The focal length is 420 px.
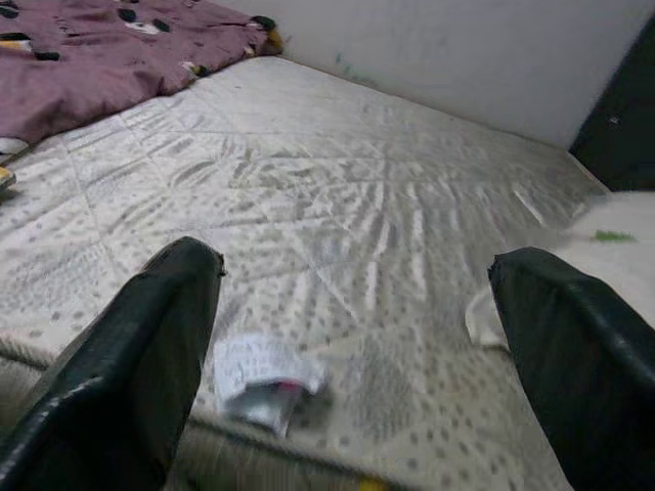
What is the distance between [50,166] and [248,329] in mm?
341

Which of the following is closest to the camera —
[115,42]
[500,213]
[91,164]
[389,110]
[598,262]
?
[598,262]

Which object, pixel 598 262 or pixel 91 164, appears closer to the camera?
pixel 598 262

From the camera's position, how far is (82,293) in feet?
1.167

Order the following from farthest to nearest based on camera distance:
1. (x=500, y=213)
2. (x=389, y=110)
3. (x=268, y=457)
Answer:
(x=389, y=110) → (x=500, y=213) → (x=268, y=457)

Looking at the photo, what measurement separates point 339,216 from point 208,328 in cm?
50.2

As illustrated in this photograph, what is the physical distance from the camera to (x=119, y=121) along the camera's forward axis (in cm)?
65.7

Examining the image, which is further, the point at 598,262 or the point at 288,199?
the point at 288,199

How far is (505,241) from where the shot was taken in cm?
68.0

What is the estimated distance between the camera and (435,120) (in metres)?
1.226

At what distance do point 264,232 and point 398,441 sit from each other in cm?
28.1

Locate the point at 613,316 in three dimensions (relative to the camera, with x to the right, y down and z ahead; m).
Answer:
(0.045, 0.012, 0.066)

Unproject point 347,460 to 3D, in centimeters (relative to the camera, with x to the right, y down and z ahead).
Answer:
(1.5, 15.3, 29.2)

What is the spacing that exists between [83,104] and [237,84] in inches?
17.24

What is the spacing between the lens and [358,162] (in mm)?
788

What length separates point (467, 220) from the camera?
0.707 meters

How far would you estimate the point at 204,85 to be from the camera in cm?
91.0

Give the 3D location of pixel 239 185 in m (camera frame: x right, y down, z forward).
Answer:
(-0.123, -0.080, 0.588)

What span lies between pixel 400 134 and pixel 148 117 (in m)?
0.574

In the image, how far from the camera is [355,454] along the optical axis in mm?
298

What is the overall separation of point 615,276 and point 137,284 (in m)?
0.437

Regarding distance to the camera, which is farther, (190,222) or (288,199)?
(288,199)

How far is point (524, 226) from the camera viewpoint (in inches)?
29.82
